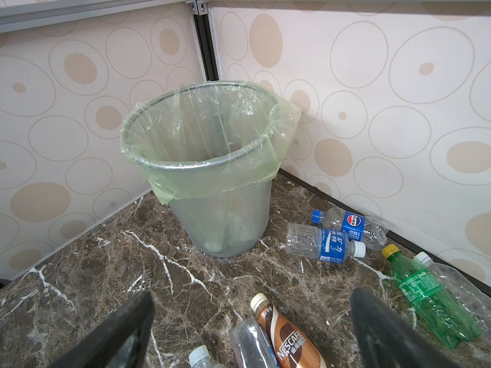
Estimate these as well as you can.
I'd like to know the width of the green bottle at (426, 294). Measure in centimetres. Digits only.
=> 5.9
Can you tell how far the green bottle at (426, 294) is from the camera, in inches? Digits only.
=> 13.6
